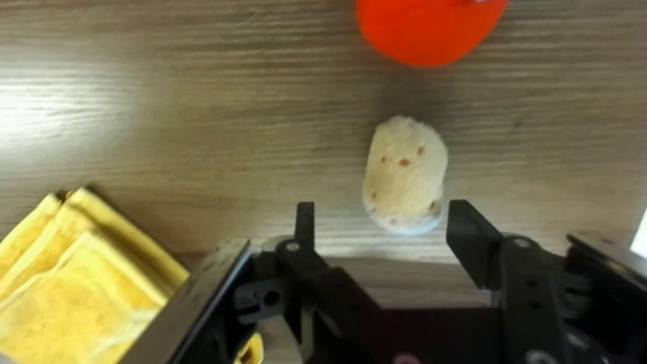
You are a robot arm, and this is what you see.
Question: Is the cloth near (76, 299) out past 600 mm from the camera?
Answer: No

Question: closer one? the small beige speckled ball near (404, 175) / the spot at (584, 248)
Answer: The spot at (584, 248)

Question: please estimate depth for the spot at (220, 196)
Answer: About 223 mm

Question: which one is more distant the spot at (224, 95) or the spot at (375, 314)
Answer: The spot at (224, 95)

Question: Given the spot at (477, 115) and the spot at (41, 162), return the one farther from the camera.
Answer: The spot at (41, 162)

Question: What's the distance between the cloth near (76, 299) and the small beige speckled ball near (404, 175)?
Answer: About 237 mm

